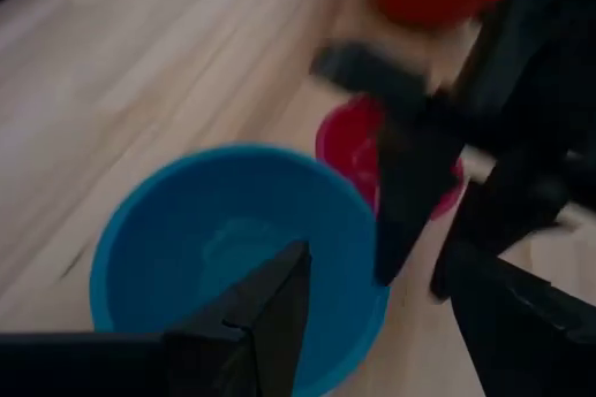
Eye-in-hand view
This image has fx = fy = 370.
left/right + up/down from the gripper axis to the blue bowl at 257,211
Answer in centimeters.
You'd move 7.4 centimeters to the left and 4.2 centimeters down.
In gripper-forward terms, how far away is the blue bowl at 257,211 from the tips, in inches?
It's 5.4 inches.
